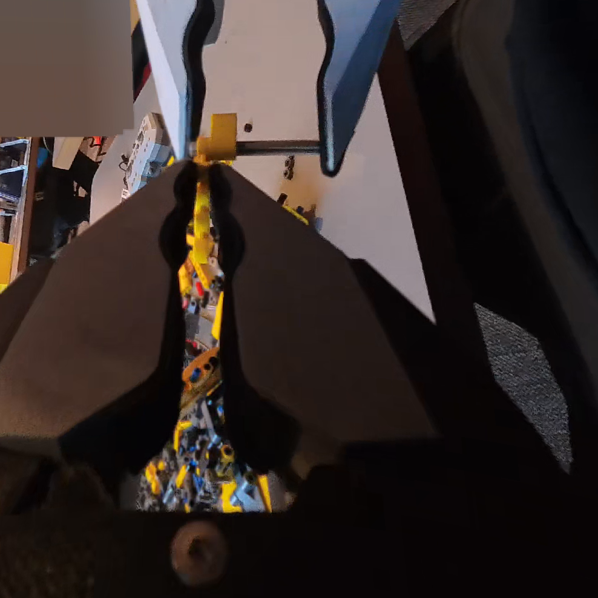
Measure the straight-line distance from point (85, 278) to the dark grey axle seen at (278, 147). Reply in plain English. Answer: roughly 3.3 inches
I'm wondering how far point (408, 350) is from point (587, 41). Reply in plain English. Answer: Looks like 5.4 inches.
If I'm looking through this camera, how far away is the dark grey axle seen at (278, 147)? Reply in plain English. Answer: Somewhere near 5.8 inches.
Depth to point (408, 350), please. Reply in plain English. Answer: Somewhere near 3.3 inches.
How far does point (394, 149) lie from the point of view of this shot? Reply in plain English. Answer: 10.8 inches, roughly.
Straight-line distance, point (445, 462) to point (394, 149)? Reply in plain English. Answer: Somewhere around 9.1 inches.
